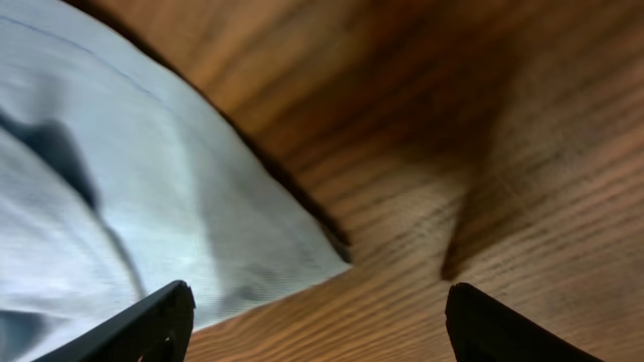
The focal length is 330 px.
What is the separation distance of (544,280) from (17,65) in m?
0.16

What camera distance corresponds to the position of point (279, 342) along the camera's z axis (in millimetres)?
138

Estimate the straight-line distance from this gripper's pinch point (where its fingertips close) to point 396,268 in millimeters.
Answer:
27

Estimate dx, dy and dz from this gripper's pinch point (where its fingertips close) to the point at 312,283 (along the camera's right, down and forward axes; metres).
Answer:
(-0.002, 0.000, 0.017)

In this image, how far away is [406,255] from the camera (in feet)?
0.33

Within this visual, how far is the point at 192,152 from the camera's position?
95 millimetres

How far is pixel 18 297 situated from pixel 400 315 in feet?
0.50

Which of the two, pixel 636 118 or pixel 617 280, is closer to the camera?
pixel 636 118

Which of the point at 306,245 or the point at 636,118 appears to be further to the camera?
the point at 306,245

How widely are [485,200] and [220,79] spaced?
76 mm

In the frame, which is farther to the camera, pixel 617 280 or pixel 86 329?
pixel 86 329

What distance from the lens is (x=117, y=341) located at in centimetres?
6.1

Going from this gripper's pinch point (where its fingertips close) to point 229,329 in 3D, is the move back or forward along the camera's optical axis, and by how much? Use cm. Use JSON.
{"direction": "forward", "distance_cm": 4.5}

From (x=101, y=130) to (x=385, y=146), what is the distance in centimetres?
8.3

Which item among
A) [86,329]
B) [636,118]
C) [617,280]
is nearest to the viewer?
[636,118]

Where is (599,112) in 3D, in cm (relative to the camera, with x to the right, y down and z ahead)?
(6.1, -1.5, 7.0)

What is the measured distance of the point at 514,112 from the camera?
0.07m

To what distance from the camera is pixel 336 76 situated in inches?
3.03

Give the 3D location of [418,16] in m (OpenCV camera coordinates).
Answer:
(0.021, -0.034, 0.068)

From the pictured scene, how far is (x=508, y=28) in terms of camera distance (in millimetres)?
66

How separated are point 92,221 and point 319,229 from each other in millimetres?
76

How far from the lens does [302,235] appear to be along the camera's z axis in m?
0.10

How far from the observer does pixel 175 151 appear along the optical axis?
96mm

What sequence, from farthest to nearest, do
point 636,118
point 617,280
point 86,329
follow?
point 86,329, point 617,280, point 636,118

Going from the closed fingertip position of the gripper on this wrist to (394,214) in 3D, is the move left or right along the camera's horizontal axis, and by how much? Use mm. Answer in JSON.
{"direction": "right", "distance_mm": 22}

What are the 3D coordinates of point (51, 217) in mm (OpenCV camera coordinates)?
(-85, 12, 102)

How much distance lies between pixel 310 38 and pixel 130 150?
65 millimetres
